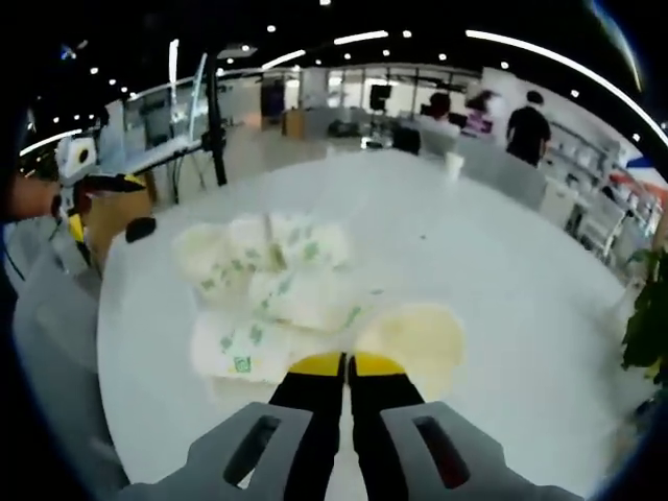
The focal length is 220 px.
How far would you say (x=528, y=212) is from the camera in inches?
23.81

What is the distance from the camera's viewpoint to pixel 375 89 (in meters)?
3.64

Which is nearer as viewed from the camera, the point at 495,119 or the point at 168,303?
the point at 168,303

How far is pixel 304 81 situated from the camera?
4.36m

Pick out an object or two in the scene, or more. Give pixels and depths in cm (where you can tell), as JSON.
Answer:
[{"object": "worktop", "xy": [501, 261], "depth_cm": 36.0}, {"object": "cup", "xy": [409, 339]}, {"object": "cups", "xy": [273, 280], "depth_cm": 21.7}]

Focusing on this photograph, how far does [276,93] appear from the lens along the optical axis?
4401mm

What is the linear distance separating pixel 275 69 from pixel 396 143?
3771 millimetres

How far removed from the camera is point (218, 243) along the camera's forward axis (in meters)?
0.22

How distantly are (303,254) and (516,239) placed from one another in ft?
1.66

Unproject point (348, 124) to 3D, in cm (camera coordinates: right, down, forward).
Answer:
(6.4, -323.0, 486.0)

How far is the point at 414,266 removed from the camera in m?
0.33

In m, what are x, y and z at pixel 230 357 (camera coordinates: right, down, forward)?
(-0.093, 0.083, 0.146)

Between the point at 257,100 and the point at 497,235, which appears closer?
the point at 497,235

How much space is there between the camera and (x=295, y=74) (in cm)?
415.3

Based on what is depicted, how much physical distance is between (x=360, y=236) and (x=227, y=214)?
0.956 feet

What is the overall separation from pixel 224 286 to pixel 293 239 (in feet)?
0.35

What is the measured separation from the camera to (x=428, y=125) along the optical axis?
1891mm

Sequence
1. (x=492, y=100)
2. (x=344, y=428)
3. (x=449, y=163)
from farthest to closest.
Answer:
(x=492, y=100) > (x=449, y=163) > (x=344, y=428)
